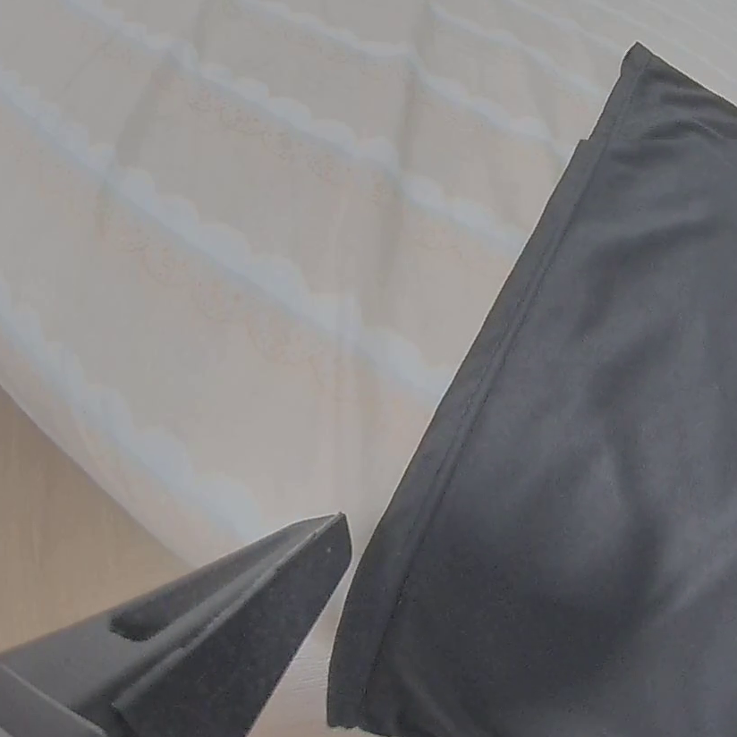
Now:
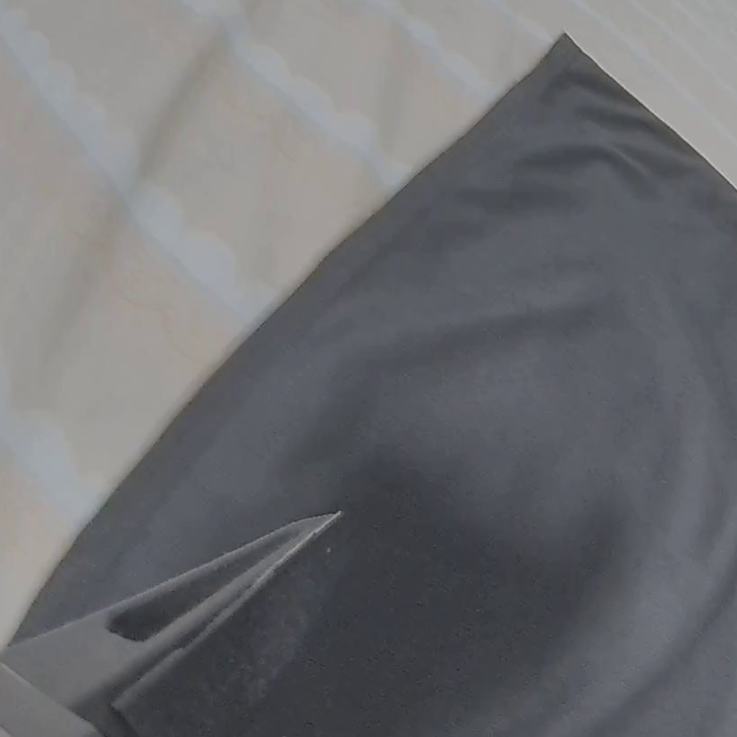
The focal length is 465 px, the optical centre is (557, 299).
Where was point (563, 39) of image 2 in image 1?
[637, 47]
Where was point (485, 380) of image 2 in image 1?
[669, 267]
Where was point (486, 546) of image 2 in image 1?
[701, 367]
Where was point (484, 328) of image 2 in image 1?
[658, 237]
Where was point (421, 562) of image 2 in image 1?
[668, 378]
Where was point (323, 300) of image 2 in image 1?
[559, 229]
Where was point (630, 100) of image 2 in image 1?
[690, 83]
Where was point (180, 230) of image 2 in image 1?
[446, 198]
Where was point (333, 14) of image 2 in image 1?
[475, 51]
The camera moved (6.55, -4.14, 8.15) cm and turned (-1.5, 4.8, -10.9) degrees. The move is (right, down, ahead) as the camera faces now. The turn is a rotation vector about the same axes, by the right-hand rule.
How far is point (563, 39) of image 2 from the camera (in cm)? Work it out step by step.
Same point in image 1: (637, 47)
Lens distortion: too large to triangulate
Depth ≈ 27.6 cm
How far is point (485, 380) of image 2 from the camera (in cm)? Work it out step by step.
Same point in image 1: (669, 267)
Lens distortion: small
Without the rotation = (669, 267) rotated by (1.5, -4.8, 10.9) degrees = (634, 273)
Parallax in x = 634 - 485 = 149 px
Pixels from centre = 634 - 557 = 77 px
Depth = (focal length · move right - pixels from centre · move ahead) / parallax = (465 · 6.55 - 77 · 8.15) / 149 = (3045.75 - 627.55) / 149 = 2418.2 / 149 = 16.2 cm
